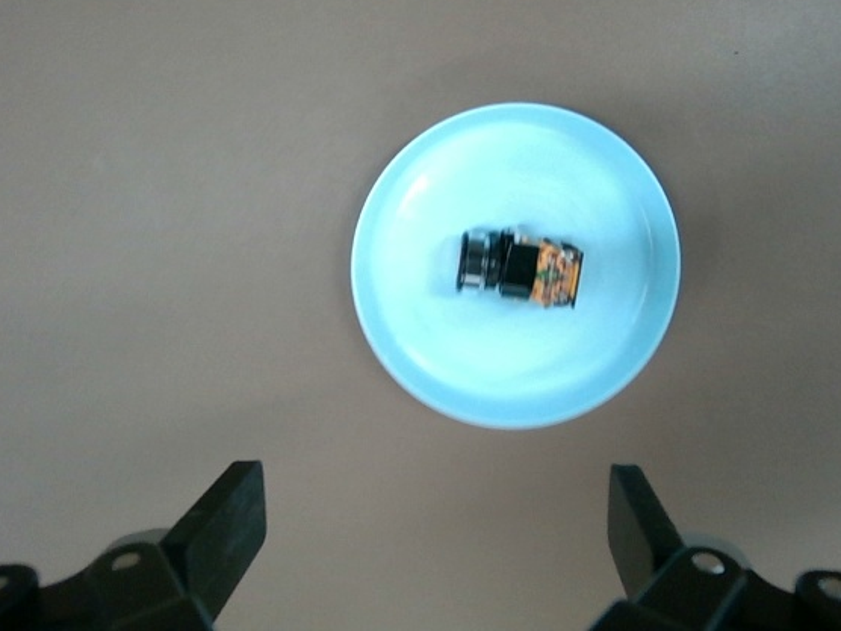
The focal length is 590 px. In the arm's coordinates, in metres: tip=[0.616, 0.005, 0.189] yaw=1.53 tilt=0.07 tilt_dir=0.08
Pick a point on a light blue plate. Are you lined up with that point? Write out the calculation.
Light blue plate: pixel (490, 359)
Spot straight below the gripper: (454, 330)
Offset right in the picture ≈ 0.021 m
Offset up in the picture ≈ -0.019 m
Picture right, in the arm's axes = (cos(yaw), sin(yaw)) = (cos(1.53), sin(1.53)) = (0.041, 0.999)
Picture up, in the arm's axes = (-sin(yaw), cos(yaw)) = (-0.999, 0.041)
Move = offset right × picture right + offset up × picture up = 0.021 × (0.041, 0.999) + (-0.019) × (-0.999, 0.041) = (0.020, 0.020) m
Target = tip + move = (0.616, 0.005) + (0.020, 0.020) = (0.636, 0.025) m
Length of the move = √(0.020² + 0.020²) = 0.028 m
Lined up (within 0.02 m)? 0.028 ≥ 0.02, so no
